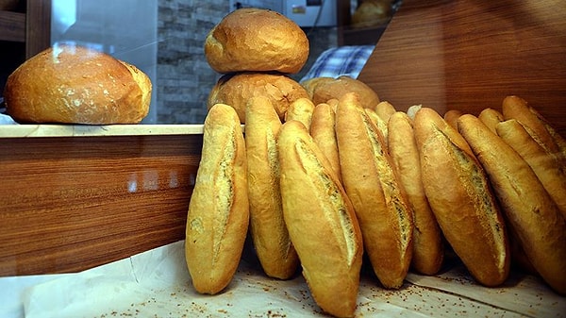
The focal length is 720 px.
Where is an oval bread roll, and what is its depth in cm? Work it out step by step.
Location: (374, 192)
Endpoints: (347, 93), (400, 286)
Span in the image = sqrt((400 - 347)^2 + (286 - 93)^2) = 200 px
Physical span ≈ 37.1 cm
Depth = focal length * physical span / span in the image = 720 * 37.1 / 200 = 133.6 cm
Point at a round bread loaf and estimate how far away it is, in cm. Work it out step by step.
Location: (257, 42)
Endpoints: (205, 41), (307, 43)
Span in the image = sqrt((307 - 205)^2 + (43 - 41)^2) = 102 px
Physical span ≈ 21.3 cm
Depth = focal length * physical span / span in the image = 720 * 21.3 / 102 = 150.4 cm
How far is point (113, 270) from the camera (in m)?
1.335
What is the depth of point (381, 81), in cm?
172.6
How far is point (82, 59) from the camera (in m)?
1.242
